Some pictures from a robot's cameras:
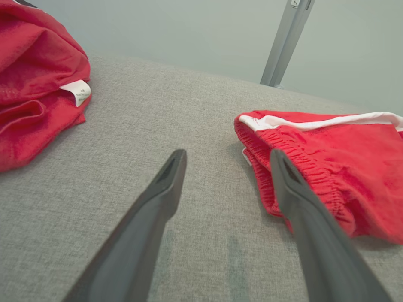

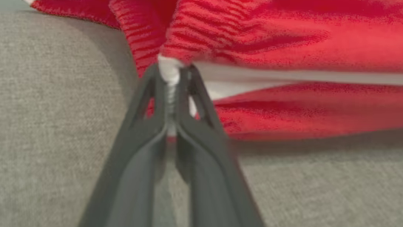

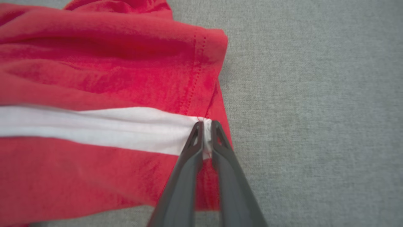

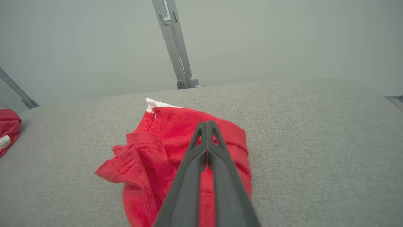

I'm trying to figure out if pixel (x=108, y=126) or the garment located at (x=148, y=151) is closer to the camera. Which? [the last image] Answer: the garment located at (x=148, y=151)
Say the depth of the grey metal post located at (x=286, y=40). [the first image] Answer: approximately 57.4 cm
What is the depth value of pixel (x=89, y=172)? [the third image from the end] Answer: approximately 10.2 cm
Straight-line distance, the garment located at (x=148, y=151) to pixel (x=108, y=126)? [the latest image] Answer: approximately 22.7 cm
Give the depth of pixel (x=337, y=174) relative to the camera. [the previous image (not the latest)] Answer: approximately 9.1 cm
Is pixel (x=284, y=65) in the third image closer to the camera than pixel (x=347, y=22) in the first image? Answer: yes
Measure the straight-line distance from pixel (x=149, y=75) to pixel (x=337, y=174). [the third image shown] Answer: approximately 13.7 cm
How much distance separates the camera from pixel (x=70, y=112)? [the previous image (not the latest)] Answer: approximately 10.0 cm
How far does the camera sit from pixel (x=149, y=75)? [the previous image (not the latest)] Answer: approximately 11.0 cm
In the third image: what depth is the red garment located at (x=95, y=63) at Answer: approximately 11.0 cm
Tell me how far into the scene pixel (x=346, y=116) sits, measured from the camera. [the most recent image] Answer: approximately 25.9 cm
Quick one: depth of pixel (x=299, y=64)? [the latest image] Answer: approximately 61.5 cm
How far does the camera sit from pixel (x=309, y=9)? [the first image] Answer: approximately 51.5 cm
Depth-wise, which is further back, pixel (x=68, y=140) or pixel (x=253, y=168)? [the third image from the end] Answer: pixel (x=253, y=168)
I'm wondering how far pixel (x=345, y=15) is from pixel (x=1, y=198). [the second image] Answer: approximately 12.2 cm
